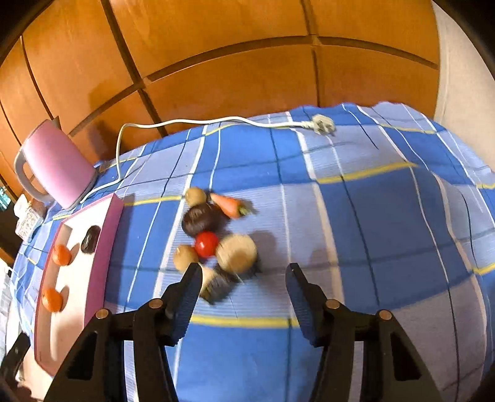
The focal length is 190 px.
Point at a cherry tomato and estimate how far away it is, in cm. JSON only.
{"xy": [207, 240], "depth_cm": 17.4}
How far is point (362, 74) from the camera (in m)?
0.264
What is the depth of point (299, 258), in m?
0.163
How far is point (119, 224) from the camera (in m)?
0.252
